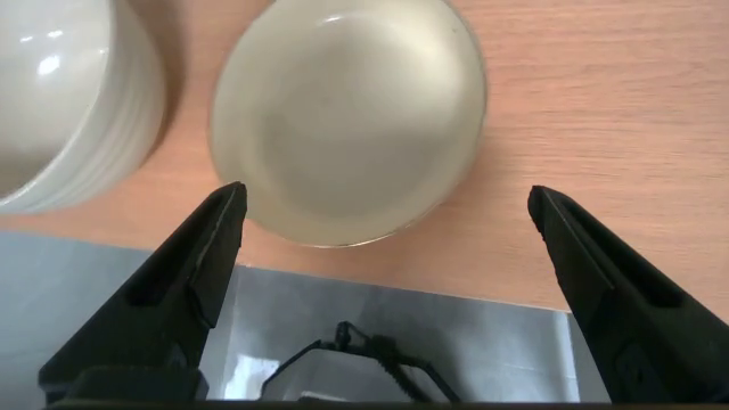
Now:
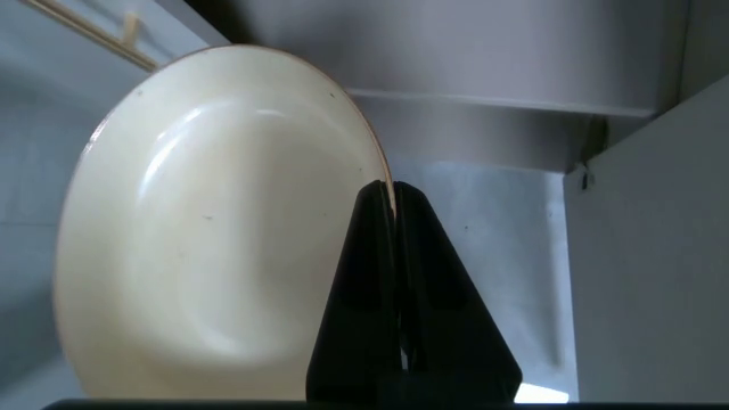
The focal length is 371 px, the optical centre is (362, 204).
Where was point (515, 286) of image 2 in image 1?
[530, 347]
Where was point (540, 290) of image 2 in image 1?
[551, 351]
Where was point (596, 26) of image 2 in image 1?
hidden
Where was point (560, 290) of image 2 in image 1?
[568, 350]
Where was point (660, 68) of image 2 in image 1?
hidden
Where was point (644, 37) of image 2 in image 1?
hidden
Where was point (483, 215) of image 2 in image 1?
hidden
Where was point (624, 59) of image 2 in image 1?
hidden
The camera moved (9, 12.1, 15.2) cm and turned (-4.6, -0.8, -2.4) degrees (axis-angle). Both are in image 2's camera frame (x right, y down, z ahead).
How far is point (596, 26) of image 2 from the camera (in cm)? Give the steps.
Same point in image 1: hidden, so can't triangulate
Depth: about 35.0 cm
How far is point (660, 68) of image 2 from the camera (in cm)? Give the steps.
Same point in image 1: hidden, so can't triangulate
Depth: about 33.6 cm
